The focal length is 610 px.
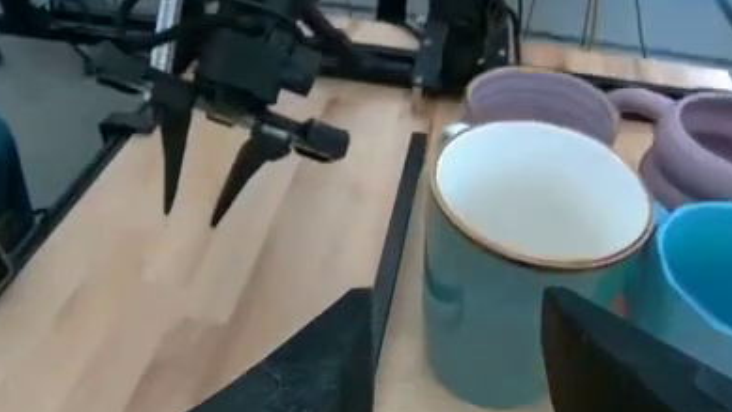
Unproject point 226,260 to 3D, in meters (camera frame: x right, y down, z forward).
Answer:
(-0.126, 0.050, 0.570)

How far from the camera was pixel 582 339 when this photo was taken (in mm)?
84

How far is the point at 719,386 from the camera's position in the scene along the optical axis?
66 mm

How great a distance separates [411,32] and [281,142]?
538 millimetres

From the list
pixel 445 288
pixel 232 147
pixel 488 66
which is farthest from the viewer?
pixel 488 66

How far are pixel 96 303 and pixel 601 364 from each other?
519mm

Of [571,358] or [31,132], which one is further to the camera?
[31,132]

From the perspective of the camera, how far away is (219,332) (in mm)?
511

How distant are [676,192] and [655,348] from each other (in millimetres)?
273

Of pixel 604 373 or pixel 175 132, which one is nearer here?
pixel 604 373

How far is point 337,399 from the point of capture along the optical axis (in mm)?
71

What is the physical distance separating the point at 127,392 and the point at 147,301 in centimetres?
8.6

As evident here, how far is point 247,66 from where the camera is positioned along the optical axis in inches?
15.59

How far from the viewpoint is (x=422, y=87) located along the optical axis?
2.589 ft

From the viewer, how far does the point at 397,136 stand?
0.73m

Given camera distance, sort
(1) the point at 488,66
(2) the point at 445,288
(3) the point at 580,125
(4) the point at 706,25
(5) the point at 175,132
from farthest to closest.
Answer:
(4) the point at 706,25, (1) the point at 488,66, (5) the point at 175,132, (3) the point at 580,125, (2) the point at 445,288

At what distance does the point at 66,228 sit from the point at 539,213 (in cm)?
49.2

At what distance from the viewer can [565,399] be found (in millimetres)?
91

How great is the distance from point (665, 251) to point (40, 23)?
893 millimetres

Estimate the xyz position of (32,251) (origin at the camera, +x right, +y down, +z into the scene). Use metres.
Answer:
(-0.297, 0.040, 0.565)

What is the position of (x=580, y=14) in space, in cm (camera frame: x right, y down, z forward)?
(99.3, -88.7, 274.9)

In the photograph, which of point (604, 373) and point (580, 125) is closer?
point (604, 373)

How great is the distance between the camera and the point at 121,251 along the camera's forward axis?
22.56 inches
